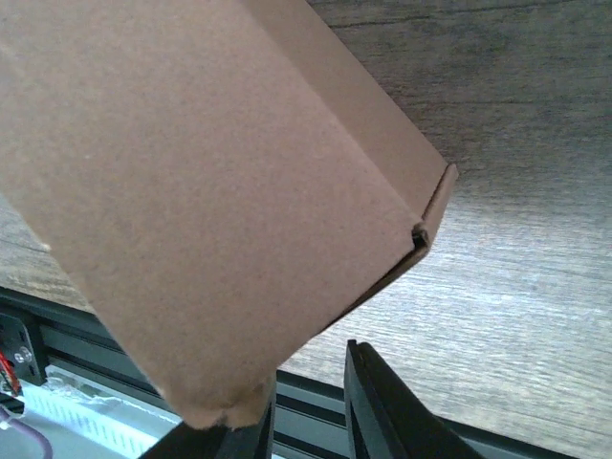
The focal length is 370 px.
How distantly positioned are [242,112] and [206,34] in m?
0.016

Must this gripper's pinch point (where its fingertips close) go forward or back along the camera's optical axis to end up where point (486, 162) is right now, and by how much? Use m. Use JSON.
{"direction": "forward", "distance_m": 0.046}

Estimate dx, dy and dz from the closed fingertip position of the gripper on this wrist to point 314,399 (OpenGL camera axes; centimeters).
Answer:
(0.4, -6.2, -11.5)

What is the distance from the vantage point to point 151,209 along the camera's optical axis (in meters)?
0.062

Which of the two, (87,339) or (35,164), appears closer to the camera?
(35,164)

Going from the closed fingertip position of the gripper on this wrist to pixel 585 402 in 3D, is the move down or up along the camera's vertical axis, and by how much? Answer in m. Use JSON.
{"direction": "down", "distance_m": 0.036}

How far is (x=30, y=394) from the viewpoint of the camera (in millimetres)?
360

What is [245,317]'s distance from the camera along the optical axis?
0.202 feet

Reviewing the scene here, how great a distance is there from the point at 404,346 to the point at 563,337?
65 mm

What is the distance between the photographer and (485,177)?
0.470ft

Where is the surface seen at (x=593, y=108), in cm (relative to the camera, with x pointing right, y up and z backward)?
(9.7, 4.0, -12.4)

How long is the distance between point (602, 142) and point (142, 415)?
330 mm

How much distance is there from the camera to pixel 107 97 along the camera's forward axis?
0.063 metres

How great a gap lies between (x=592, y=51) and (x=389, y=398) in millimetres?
129

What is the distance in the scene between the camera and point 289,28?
89 mm

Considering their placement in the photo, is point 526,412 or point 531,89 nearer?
point 531,89

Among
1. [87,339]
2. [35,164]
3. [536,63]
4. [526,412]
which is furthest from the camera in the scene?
[87,339]

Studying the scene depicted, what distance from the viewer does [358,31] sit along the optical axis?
0.147 m

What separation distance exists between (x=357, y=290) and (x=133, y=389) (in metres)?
0.283

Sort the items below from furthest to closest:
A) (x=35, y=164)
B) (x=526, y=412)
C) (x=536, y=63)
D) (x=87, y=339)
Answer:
(x=87, y=339), (x=526, y=412), (x=536, y=63), (x=35, y=164)

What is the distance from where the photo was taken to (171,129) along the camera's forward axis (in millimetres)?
64

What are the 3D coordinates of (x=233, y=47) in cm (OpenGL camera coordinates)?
(-1.3, 3.4, -6.9)

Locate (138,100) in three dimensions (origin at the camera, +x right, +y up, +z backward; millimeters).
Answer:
(-29, 22, -64)

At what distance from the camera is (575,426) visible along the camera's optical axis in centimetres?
15.6

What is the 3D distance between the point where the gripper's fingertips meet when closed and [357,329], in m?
0.097

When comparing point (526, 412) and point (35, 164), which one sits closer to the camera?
point (35, 164)

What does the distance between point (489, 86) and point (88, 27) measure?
12.7cm
